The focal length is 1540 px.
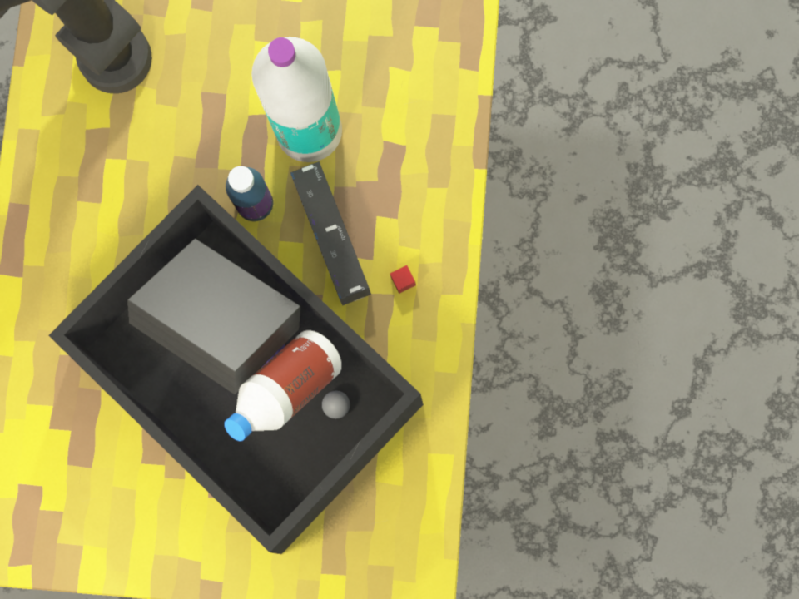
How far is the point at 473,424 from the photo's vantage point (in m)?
2.734

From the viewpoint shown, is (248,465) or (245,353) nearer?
(245,353)

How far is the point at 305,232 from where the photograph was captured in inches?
79.38

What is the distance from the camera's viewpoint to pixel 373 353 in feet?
6.109

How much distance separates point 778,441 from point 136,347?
1243mm

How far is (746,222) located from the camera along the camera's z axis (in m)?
2.778

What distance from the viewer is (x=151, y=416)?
191.5cm

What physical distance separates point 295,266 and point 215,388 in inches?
7.44

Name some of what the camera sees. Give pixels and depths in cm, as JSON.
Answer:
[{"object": "block", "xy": [403, 279], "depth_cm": 197.4}]

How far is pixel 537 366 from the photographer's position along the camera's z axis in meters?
2.747

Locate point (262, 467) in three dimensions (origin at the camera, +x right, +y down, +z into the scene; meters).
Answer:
(-0.174, 0.213, 1.960)

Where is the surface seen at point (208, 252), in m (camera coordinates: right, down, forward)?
(-0.234, -0.058, 1.890)

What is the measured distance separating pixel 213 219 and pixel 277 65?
0.307m

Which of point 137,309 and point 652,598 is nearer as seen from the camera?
point 137,309

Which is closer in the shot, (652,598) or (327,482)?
(327,482)

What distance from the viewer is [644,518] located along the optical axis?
2.691 m

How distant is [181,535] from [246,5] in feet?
2.326

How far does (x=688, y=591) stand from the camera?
2665 mm
